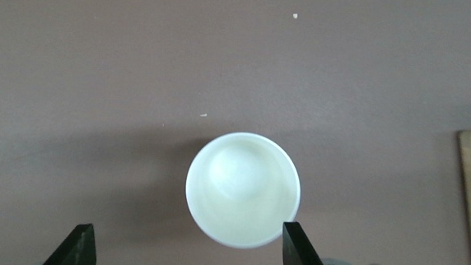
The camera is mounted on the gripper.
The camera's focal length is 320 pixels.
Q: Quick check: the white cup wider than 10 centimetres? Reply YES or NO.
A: NO
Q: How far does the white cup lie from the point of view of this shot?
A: Approximately 28.8 centimetres
